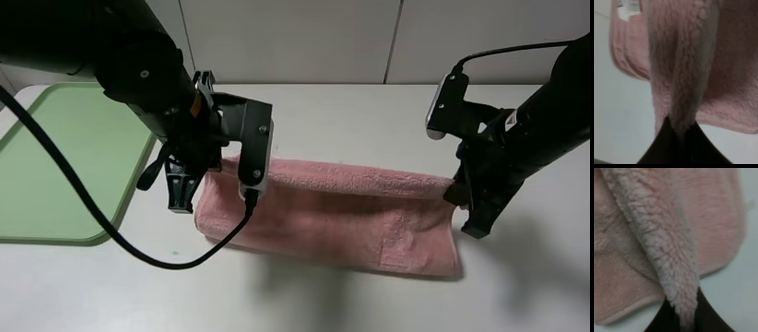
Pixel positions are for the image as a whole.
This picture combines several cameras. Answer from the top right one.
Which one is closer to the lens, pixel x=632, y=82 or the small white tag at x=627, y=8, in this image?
Of pixel x=632, y=82 and the small white tag at x=627, y=8, the shallower in depth is the small white tag at x=627, y=8.
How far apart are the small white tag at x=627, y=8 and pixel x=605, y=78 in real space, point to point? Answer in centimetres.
A straight line from the small white tag at x=627, y=8 to pixel x=605, y=78 would be 9.3 centimeters long.
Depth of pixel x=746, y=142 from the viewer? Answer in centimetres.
Measured from the camera, pixel x=746, y=142 is 22.3 centimeters away.
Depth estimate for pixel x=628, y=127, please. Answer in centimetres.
The distance between the lens and pixel x=628, y=127 is 27.2 centimeters.
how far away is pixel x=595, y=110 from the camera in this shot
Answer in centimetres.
The camera is separated from pixel x=595, y=110 by 28.0 centimeters.
